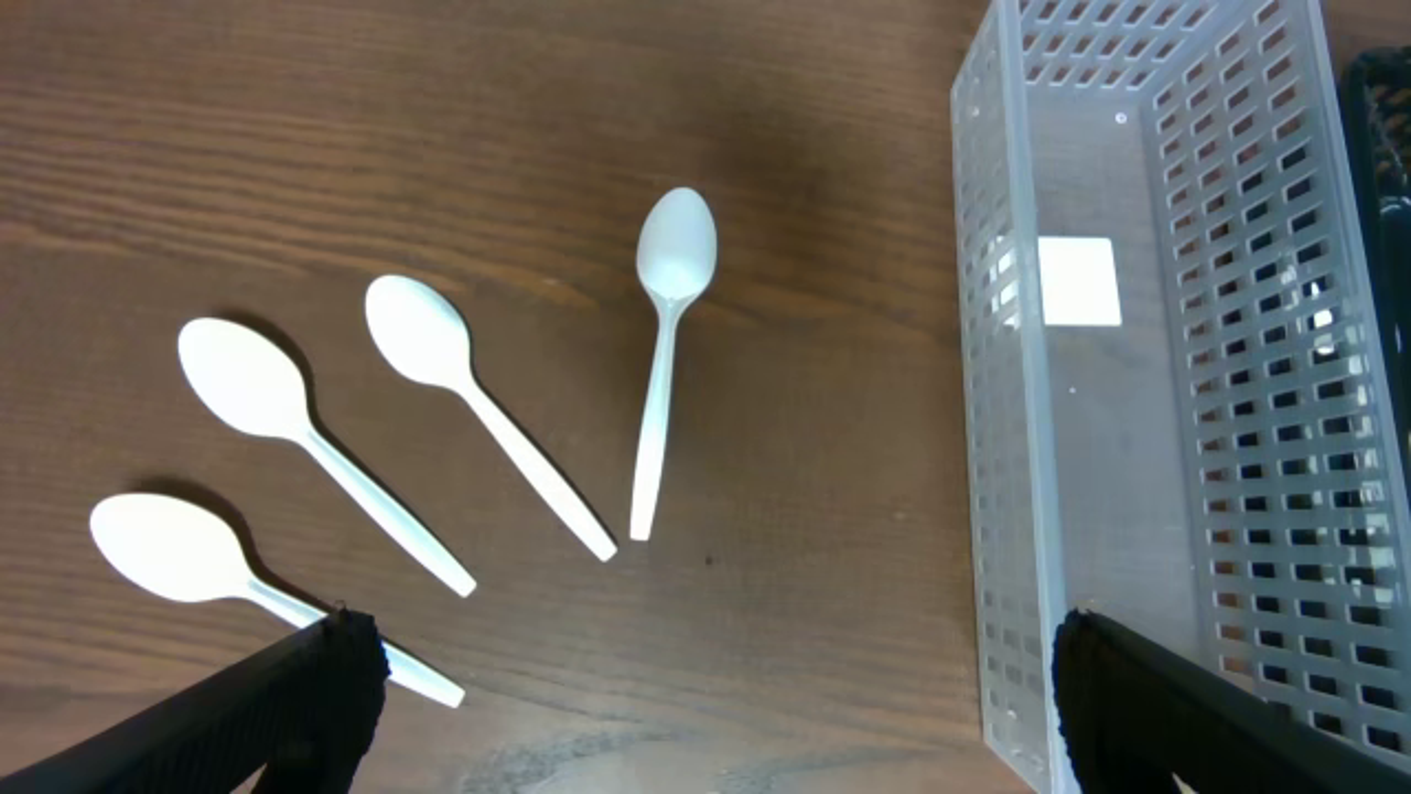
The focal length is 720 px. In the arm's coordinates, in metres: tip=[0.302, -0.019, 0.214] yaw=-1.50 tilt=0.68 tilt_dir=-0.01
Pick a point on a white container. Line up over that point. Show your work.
White container: at (1187, 495)
Spot straight below the gripper: (673, 585)
Gap right in the picture ≈ 0.239 m
Gap up in the picture ≈ 0.041 m
Picture right, in the arm's axes = (cos(yaw), sin(yaw)) = (cos(-1.50), sin(-1.50)) = (0.071, -0.997)
Picture up, in the arm's axes = (-sin(yaw), cos(yaw)) = (0.997, 0.071)
Move = gap right × picture right + gap up × picture up = 0.239 × (0.071, -0.997) + 0.041 × (0.997, 0.071) = (0.058, -0.235) m
Goal = tip + move = (0.302, -0.019) + (0.058, -0.235) = (0.360, -0.254) m
Length of the move = √(0.058² + (-0.235)²) = 0.242 m
Lined up already (within 0.02 m)? 0.242 ≥ 0.02, so no
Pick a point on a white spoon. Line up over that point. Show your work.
White spoon: at (419, 329)
Spot straight below the gripper: (673, 585)
Gap right in the picture ≈ -0.117 m
Gap up in the picture ≈ 0.113 m
Picture right, in the arm's axes = (cos(yaw), sin(yaw)) = (cos(-1.50), sin(-1.50)) = (0.071, -0.997)
Picture up, in the arm's axes = (-sin(yaw), cos(yaw)) = (0.997, 0.071)
Move = gap right × picture right + gap up × picture up = -0.117 × (0.071, -0.997) + 0.113 × (0.997, 0.071) = (0.104, 0.125) m
Goal = tip + move = (0.302, -0.019) + (0.104, 0.125) = (0.406, 0.106) m
Length of the move = √(0.104² + 0.125²) = 0.163 m
Lined up already (within 0.02 m)? 0.163 ≥ 0.02, so no
